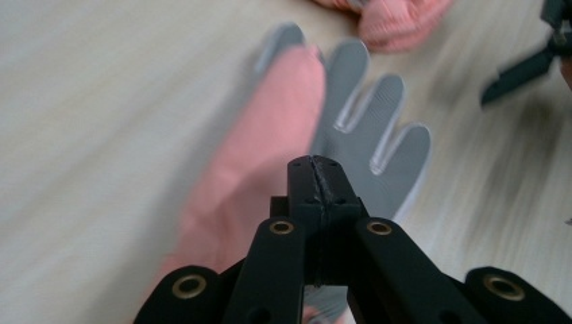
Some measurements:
<question>What's the z-distance of point [416, 99] from the camera? Tell me briefly.</question>
<answer>Somewhere near 21.2 cm.</answer>
<question>What's the z-distance of point [169, 161] from the camera? Tell me briefly.</question>
<answer>Somewhere near 15.7 cm.</answer>
<question>What's the z-distance of point [119, 204] from the camera? Tell me briefly.</question>
<answer>Somewhere near 14.5 cm.</answer>
<question>What's the z-distance of point [397, 230] from the camera? Tell me briefly.</question>
<answer>Somewhere near 7.1 cm.</answer>
<question>What's the z-distance of point [111, 19] from the camera? Tell me briefly.</question>
<answer>Somewhere near 18.0 cm.</answer>
